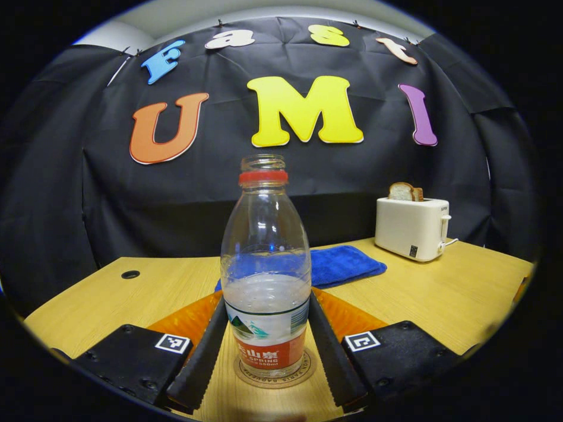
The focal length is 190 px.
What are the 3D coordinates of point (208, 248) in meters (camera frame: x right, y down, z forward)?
(-0.213, 0.125, 0.512)

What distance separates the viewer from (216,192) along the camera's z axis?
48.7cm

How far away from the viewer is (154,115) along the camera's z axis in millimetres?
463

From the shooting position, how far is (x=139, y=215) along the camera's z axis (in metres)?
0.47

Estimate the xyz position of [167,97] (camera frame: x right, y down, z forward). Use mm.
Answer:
(-411, -482, 472)

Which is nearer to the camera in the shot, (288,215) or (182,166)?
(288,215)

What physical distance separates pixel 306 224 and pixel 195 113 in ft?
1.75

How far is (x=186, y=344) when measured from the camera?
0.06m

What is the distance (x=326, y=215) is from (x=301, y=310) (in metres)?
0.45

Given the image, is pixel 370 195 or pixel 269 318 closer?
pixel 269 318

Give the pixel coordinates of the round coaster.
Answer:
(301, 377)

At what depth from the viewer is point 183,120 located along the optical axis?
47.9cm

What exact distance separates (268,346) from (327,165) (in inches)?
19.63

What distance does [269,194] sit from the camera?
3.86 inches

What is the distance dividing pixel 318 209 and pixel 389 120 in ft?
1.36

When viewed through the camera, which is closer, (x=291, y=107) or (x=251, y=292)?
(x=251, y=292)

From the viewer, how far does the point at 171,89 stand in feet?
1.55

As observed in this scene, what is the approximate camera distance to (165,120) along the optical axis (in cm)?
47.1
